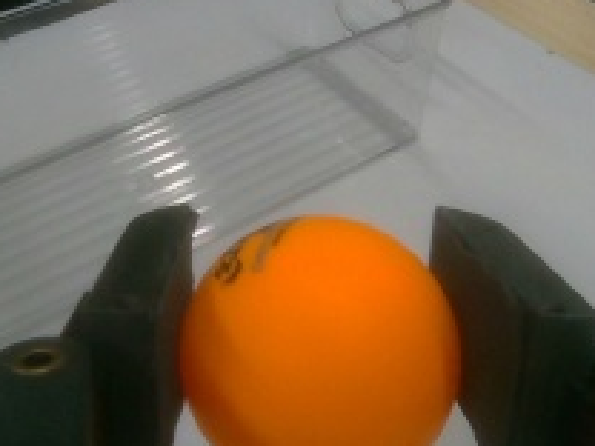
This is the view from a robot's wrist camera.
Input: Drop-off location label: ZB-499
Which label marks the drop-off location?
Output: ZB-499
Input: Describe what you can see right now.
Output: An orange ball with dark printed markings is held between two dark gripper fingers. Behind it, a clear plastic tray with a ribbed base rests on a white surface. A bit of something light wood-coloured shows in the top right corner.
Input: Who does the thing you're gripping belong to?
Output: Can't tell from the photo.
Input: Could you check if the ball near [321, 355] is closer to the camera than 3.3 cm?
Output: no
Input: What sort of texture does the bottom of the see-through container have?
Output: Parallel ridges
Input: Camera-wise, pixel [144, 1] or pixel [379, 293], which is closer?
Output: pixel [379, 293]
